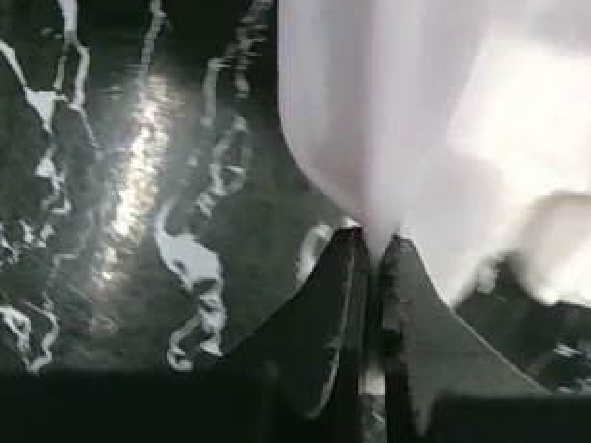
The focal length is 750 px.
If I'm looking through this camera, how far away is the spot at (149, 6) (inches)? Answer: Its depth is about 8.8 in.
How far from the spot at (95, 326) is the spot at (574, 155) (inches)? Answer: Around 7.0 in.
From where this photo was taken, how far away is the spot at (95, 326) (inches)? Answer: Maybe 10.3 in.
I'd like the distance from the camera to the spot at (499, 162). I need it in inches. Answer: 10.1 in, roughly.
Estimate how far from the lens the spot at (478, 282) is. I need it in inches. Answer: It's roughly 12.3 in from the lens.
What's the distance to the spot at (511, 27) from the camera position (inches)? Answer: About 9.2 in.
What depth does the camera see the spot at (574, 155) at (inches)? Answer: 10.6 in from the camera.
